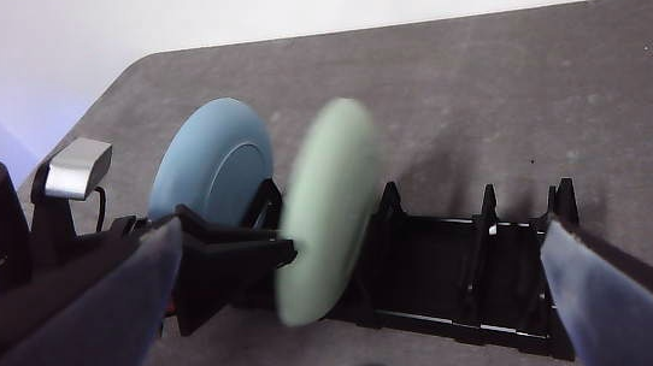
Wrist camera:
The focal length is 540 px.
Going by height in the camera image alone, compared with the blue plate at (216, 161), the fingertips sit lower.
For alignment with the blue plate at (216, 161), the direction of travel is left.
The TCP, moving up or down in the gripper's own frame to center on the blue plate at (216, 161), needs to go 5.3 inches down.
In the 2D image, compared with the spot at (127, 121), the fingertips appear lower.
